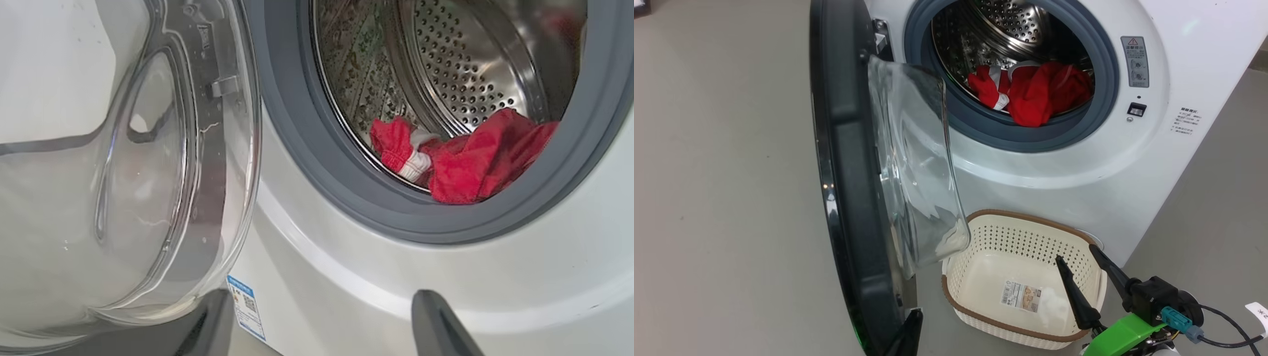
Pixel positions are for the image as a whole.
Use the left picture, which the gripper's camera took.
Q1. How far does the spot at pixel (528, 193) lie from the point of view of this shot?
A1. 31.8 cm

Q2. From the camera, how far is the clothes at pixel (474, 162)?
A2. 41.1 cm

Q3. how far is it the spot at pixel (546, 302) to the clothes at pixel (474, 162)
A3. 13.6 cm

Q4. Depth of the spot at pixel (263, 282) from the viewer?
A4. 58.8 cm

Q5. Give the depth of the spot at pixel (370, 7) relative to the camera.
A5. 62.4 cm

